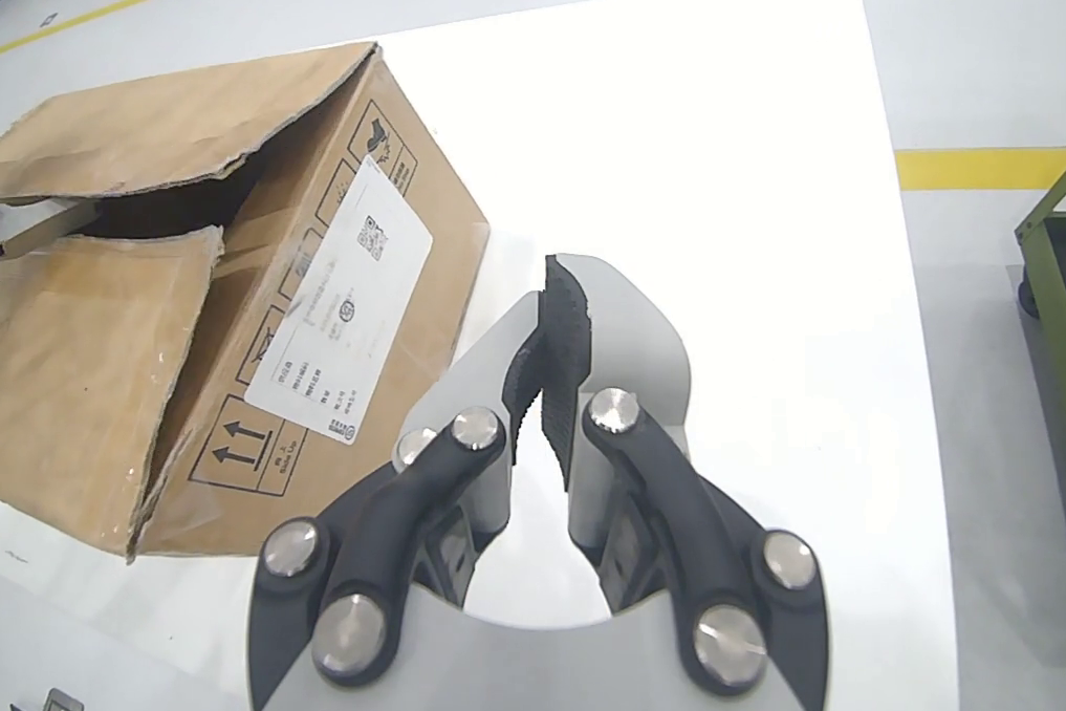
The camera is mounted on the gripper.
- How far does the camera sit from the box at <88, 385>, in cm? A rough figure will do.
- I'd estimate 19 centimeters.
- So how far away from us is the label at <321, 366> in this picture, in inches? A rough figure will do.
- Maybe 9 inches.
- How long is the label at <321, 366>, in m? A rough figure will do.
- About 0.13 meters.
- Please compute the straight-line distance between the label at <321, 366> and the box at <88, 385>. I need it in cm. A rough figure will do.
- My estimate is 9 centimeters.
